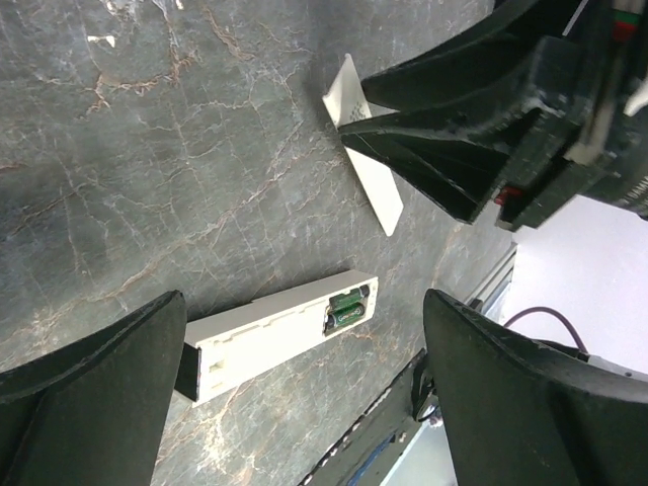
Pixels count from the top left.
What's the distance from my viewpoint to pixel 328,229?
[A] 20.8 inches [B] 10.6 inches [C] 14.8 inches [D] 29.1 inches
[B] 10.6 inches

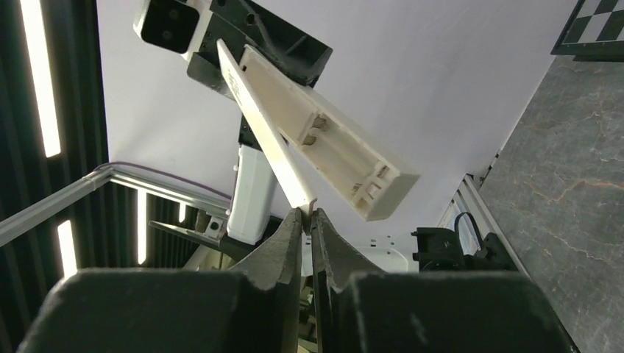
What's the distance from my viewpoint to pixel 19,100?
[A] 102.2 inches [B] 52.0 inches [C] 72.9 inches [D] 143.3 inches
[C] 72.9 inches

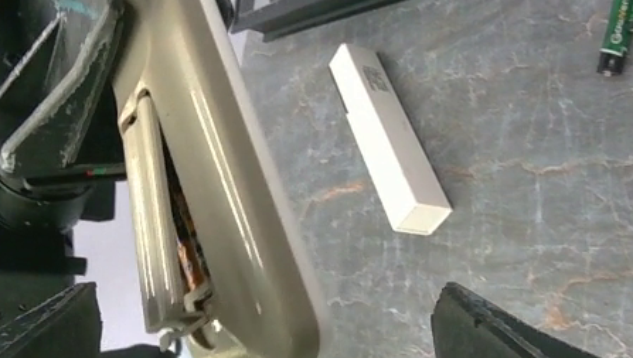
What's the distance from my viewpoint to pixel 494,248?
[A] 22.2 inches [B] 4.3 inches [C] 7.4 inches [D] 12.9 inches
[D] 12.9 inches

